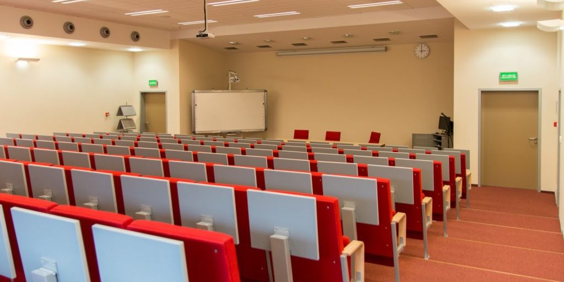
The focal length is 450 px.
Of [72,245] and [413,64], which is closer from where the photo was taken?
[72,245]

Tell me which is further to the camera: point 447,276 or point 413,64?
point 413,64

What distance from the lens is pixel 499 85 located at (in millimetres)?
9570

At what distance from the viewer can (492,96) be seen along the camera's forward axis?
9.85 meters

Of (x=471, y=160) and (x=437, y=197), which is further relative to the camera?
(x=471, y=160)

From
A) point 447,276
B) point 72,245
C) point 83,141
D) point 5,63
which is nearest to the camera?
point 72,245

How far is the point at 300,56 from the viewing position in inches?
594

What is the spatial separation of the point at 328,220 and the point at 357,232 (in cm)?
125

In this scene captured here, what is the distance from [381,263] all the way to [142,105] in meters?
12.6

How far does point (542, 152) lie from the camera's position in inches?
364

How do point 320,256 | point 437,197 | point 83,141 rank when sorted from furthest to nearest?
point 83,141, point 437,197, point 320,256

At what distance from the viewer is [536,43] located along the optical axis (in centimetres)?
916

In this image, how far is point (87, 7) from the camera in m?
10.4

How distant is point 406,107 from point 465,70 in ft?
12.2

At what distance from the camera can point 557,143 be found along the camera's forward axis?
8898 mm

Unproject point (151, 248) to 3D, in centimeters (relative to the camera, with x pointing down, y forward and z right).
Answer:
(43, 181, -53)

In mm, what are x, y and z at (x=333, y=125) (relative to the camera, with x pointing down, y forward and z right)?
(-514, 14758, 1686)

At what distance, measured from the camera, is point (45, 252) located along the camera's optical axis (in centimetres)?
218

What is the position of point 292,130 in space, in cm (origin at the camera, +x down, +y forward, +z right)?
(-35, 1555, 35)

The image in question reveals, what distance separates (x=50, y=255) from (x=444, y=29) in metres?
10.8

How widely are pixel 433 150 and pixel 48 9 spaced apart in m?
9.17

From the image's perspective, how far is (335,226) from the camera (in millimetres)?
2635

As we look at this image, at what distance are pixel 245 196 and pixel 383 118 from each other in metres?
11.5
